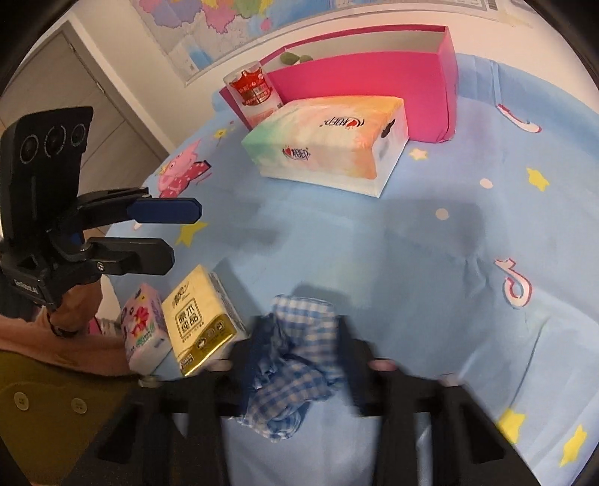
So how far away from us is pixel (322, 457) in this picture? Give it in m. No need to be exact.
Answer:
0.08
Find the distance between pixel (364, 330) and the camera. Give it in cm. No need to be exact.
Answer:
11
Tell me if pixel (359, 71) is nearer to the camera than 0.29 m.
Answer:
Yes
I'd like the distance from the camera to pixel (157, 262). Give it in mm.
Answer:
124
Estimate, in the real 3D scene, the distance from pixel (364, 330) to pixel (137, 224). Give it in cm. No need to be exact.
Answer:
38
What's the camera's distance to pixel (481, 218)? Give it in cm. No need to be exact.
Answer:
11
